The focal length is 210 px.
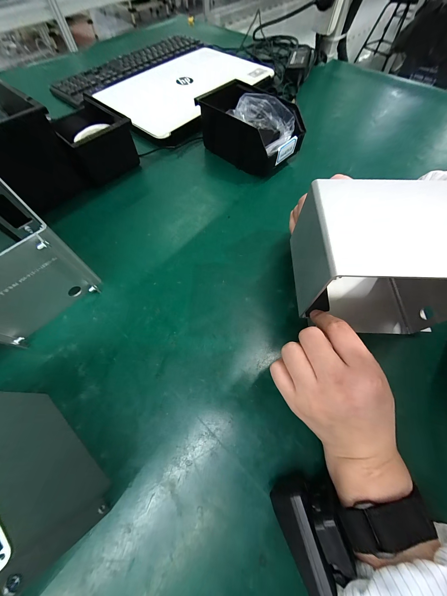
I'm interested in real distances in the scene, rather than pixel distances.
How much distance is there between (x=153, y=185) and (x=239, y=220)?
0.173 metres

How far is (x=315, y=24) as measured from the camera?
547mm

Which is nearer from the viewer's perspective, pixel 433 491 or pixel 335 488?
pixel 335 488

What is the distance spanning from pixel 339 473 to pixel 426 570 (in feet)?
0.189

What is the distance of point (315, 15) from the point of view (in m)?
0.521

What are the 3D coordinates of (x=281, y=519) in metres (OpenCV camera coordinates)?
(0.046, 0.174, 0.168)

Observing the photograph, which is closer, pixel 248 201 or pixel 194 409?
pixel 194 409

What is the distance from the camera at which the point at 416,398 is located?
0.798ft

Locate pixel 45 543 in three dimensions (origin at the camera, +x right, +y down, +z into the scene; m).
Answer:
(-0.112, 0.155, 0.135)

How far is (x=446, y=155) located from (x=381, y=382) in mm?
709

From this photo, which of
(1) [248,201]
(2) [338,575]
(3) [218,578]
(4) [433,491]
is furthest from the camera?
(1) [248,201]

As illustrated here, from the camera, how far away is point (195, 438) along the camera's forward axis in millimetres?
219

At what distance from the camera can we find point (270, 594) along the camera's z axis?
173mm

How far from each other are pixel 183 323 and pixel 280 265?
157 millimetres

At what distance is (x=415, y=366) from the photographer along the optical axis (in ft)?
0.819

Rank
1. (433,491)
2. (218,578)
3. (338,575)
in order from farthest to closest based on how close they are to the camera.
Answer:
(433,491) → (218,578) → (338,575)

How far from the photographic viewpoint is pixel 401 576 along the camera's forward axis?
13.0 centimetres

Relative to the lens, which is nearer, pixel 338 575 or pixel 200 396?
pixel 338 575

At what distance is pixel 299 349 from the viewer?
0.576ft

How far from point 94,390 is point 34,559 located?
12.9 centimetres

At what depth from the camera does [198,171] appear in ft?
1.298

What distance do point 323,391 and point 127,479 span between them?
8.01 inches

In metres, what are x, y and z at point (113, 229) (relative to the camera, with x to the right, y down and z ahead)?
(-0.176, -0.110, 0.342)
